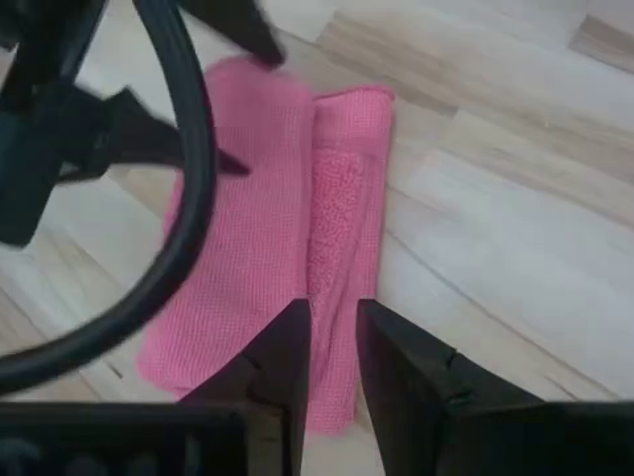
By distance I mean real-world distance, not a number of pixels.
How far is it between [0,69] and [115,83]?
0.385 ft

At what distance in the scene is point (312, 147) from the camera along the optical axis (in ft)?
0.69

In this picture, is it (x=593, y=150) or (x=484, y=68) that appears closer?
(x=593, y=150)

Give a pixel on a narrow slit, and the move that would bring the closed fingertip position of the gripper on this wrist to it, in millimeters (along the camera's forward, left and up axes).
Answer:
[333, 324], offset (87, -3, -20)

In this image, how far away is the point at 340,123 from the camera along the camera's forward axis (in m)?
0.21

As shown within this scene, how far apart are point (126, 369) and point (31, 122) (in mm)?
155

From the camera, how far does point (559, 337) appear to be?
0.18 metres

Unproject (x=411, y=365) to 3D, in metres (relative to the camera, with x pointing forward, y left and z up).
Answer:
(0.070, -0.015, -0.021)

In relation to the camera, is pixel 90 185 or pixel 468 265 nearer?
pixel 468 265

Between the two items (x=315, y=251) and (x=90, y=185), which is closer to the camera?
(x=315, y=251)

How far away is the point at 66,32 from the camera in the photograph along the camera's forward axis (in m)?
0.13

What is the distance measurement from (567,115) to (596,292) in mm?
80

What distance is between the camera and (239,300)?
198mm

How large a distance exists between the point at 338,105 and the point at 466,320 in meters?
0.12

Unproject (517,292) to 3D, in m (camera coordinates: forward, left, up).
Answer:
(0.188, -0.086, -0.024)

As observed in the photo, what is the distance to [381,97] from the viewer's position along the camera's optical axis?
0.692 feet

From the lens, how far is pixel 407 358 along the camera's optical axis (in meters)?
0.07

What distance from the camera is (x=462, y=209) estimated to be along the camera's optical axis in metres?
0.20
